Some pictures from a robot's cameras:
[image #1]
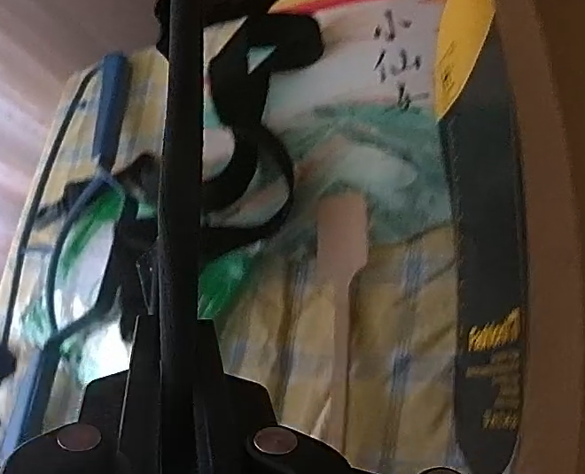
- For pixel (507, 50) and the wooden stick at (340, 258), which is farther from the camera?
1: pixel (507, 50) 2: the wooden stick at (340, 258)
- 2
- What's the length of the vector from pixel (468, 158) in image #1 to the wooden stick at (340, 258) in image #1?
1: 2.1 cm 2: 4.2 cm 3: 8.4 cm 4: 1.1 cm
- 3
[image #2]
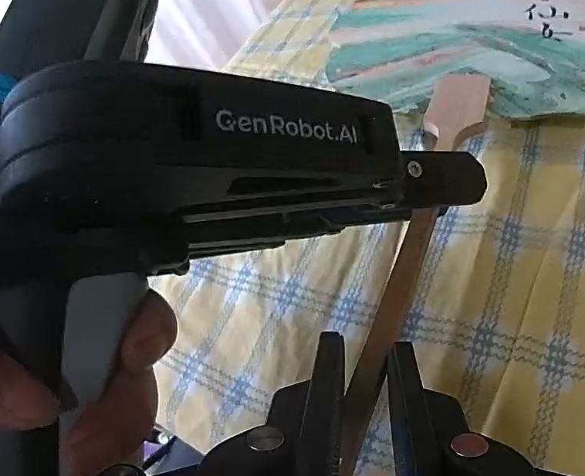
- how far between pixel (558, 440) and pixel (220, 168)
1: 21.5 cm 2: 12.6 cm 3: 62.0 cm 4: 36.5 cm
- 2
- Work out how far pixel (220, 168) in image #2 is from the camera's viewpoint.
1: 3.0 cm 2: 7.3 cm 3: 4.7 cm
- 2
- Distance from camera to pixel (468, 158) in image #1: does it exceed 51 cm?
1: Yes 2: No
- 2
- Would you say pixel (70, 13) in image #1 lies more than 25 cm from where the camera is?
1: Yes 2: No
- 1
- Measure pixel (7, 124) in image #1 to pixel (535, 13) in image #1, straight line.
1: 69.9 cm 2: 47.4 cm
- 2
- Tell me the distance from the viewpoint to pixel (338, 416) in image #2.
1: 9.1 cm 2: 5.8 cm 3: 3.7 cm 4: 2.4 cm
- 1
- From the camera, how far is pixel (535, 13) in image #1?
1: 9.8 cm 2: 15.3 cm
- 2
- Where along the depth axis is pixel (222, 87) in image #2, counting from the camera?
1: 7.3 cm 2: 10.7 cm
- 1
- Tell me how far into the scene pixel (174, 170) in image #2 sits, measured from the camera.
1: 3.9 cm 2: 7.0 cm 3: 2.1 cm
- 2
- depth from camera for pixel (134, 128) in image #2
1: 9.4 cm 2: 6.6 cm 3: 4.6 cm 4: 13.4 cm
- 2
